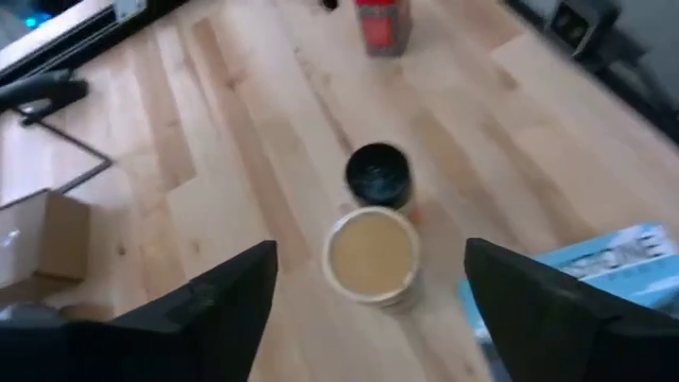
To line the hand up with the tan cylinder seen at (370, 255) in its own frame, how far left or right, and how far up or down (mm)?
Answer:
Go 7 mm right and 49 mm down.
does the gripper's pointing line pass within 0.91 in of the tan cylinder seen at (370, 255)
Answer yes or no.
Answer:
No.
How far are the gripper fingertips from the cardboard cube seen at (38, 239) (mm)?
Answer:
Around 417 mm, I'd say.
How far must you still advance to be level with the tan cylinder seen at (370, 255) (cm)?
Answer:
I'd say 8.4 cm.
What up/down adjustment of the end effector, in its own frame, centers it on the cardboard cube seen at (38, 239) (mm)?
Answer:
Go 113 mm down.
